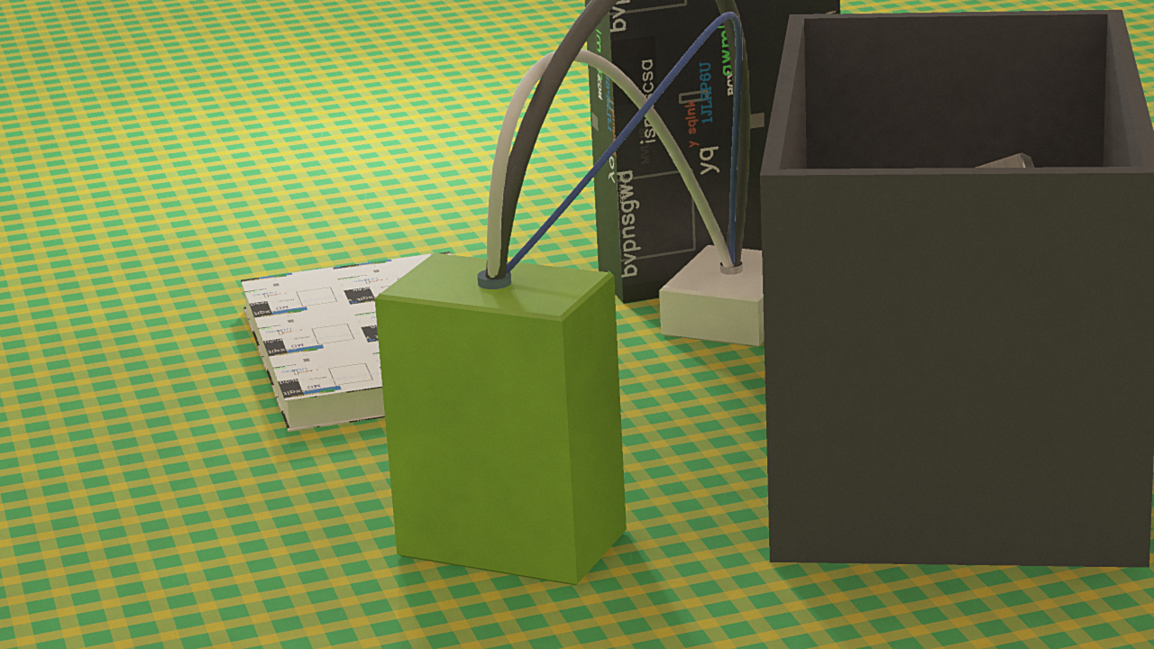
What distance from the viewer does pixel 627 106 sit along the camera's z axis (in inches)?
65.77

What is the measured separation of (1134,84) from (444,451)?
42.7 cm

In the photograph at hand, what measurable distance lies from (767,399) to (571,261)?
49.0 centimetres

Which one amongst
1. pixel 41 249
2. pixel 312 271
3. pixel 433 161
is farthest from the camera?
pixel 433 161

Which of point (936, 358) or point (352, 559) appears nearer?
point (936, 358)

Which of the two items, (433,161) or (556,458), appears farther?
(433,161)

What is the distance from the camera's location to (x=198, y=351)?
5.515ft

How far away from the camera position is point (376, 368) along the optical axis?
1.586 meters

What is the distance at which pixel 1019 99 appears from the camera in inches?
61.01

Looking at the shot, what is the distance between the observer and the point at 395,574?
1.375 m

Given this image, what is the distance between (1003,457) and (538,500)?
0.802 feet

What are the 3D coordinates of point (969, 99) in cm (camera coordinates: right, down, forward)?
(24.0, -13.8, 155.4)

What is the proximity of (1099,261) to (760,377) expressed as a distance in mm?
357

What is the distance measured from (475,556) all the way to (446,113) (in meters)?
0.829

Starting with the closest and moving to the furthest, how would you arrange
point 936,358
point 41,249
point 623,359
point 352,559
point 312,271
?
point 936,358 → point 352,559 → point 623,359 → point 312,271 → point 41,249

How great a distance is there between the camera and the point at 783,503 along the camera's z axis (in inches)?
53.21

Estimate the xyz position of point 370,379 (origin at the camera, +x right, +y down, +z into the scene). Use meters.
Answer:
(-0.128, 0.034, 1.570)

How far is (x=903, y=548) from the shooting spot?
53.25 inches

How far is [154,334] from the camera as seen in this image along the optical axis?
171.3cm

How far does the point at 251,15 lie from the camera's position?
97.02 inches

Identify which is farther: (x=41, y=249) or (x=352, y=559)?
(x=41, y=249)

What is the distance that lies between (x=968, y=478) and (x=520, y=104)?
30.6 centimetres

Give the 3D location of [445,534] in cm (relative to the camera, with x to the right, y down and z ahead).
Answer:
(-7.1, 11.3, 137.3)
